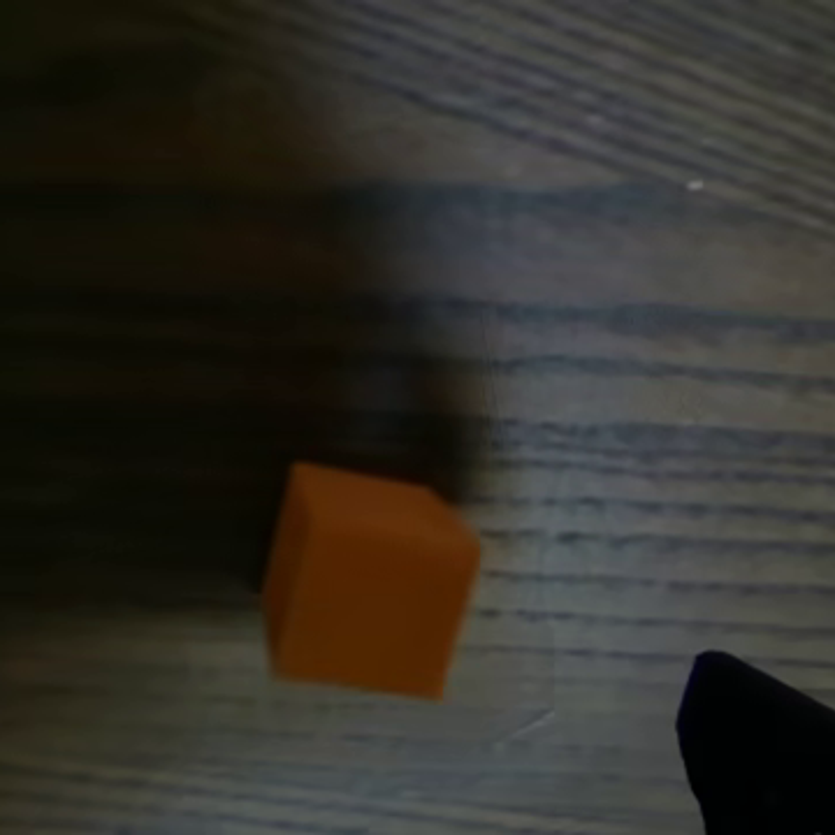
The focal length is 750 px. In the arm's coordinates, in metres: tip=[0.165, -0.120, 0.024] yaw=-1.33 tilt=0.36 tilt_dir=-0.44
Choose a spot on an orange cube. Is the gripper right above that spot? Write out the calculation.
Orange cube: at (374, 557)
Where the gripper would land: (304, 657)
Offset right in the picture ≈ 0.010 m
Offset up in the picture ≈ 0.014 m
Picture right, in the arm's axes = (cos(yaw), sin(yaw)) = (cos(-1.33), sin(-1.33)) = (0.238, -0.971)
Picture up, in the arm's axes = (-sin(yaw), cos(yaw)) = (0.971, 0.238)
Move = offset right × picture right + offset up × picture up = 0.010 × (0.238, -0.971) + 0.014 × (0.971, 0.238) = (0.016, -0.006) m
Goal = tip + move = (0.165, -0.120) + (0.016, -0.006) = (0.181, -0.126) m
Distance to move = √(0.016² + (-0.006)²) = 0.017 m
Lined up (within 0.02 m)? 0.017 < 0.02, so yes
